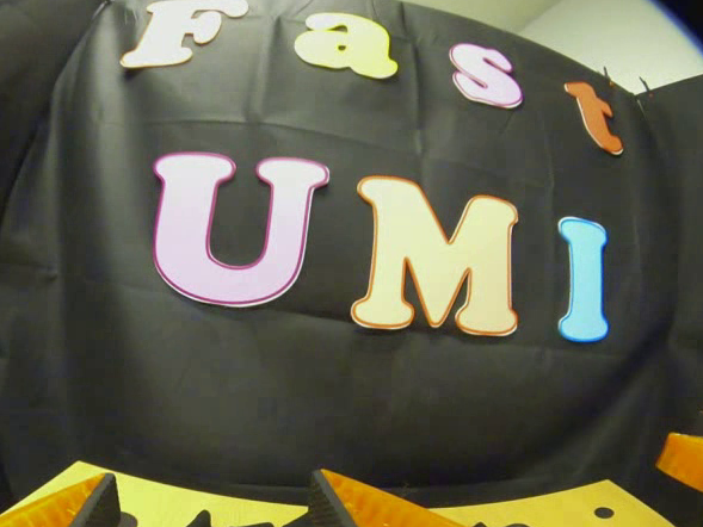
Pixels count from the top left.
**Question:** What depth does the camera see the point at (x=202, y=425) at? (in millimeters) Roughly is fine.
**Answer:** 511 mm.

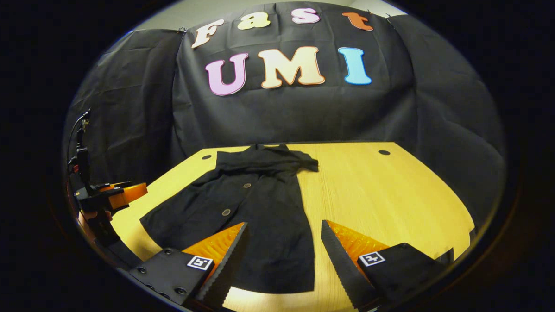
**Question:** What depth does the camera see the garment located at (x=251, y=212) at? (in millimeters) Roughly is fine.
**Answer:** 301 mm.

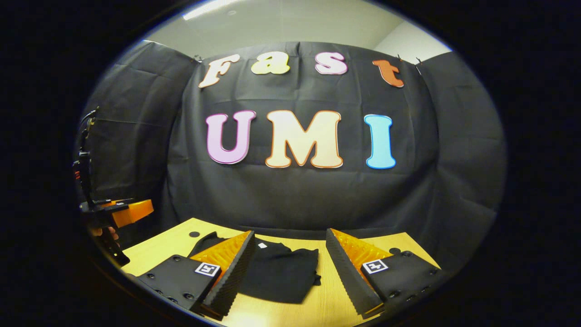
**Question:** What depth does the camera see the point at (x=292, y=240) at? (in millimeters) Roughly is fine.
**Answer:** 550 mm.

